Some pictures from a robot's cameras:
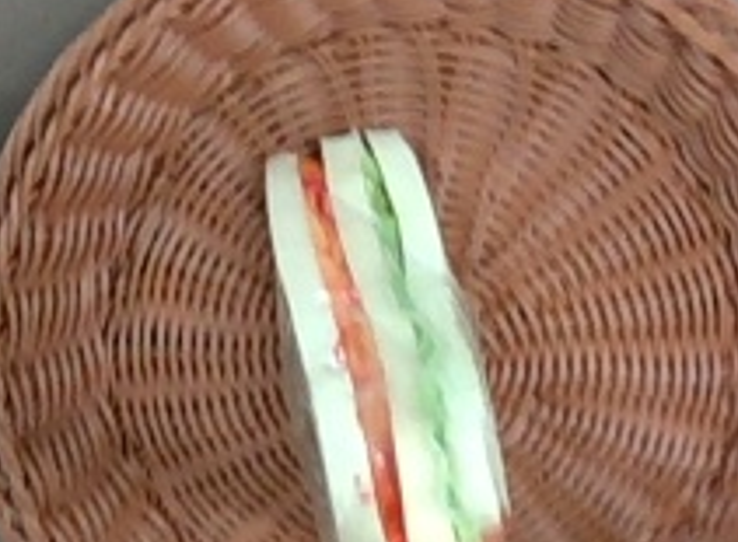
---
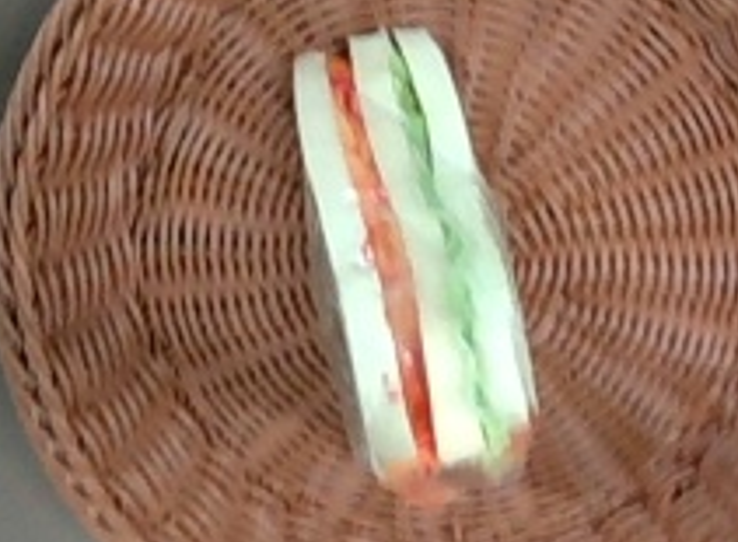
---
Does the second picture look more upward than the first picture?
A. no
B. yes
A
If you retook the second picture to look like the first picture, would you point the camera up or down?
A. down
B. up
B
